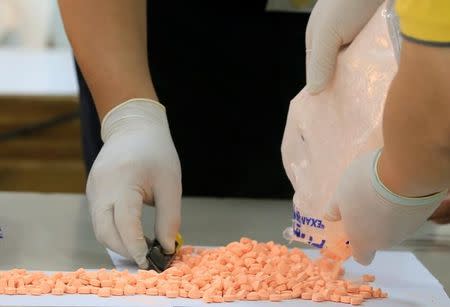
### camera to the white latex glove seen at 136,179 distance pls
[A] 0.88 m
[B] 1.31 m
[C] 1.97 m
B

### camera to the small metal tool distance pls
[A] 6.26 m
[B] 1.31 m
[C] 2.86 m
B

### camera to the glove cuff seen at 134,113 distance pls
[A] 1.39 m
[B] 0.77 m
A

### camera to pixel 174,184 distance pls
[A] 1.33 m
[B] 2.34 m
A

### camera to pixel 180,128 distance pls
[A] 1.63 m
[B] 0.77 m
A

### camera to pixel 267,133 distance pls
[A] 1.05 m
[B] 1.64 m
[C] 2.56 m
B

